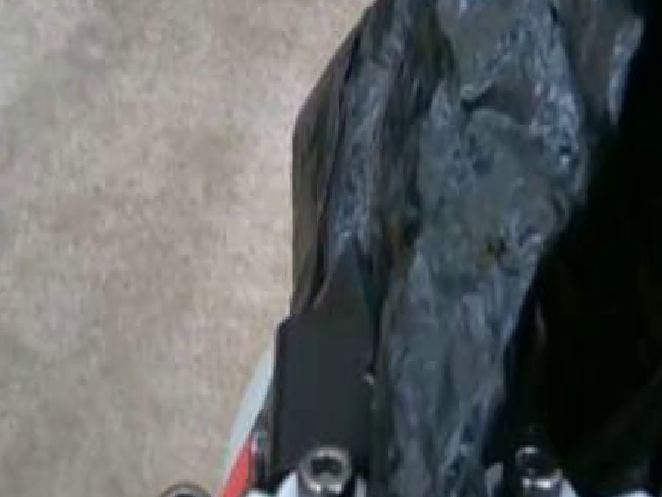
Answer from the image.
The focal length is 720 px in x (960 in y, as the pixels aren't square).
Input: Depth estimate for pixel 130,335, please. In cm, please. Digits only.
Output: 47.8
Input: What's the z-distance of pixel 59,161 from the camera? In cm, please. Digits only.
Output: 54.2
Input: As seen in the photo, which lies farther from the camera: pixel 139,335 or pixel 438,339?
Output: pixel 139,335
